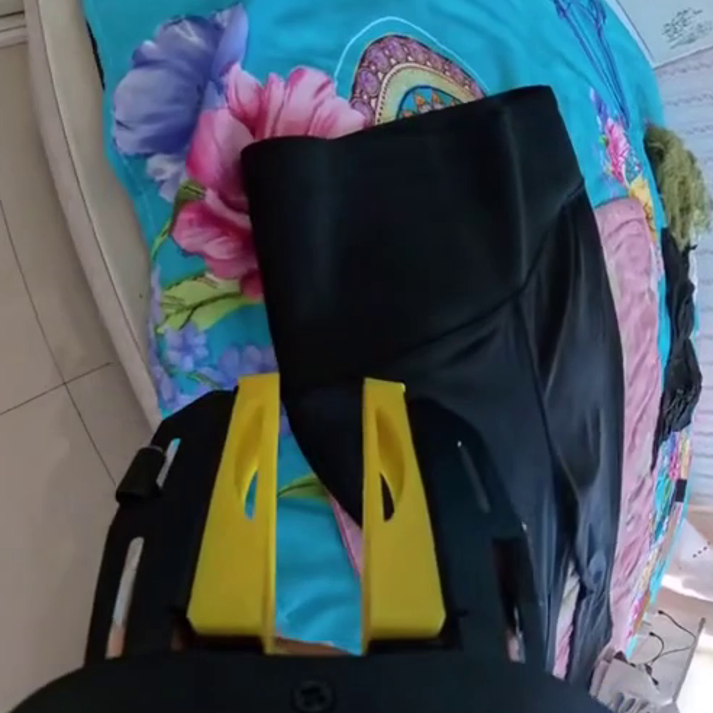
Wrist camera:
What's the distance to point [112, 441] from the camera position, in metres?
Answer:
0.649
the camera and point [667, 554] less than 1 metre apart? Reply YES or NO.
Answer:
NO.
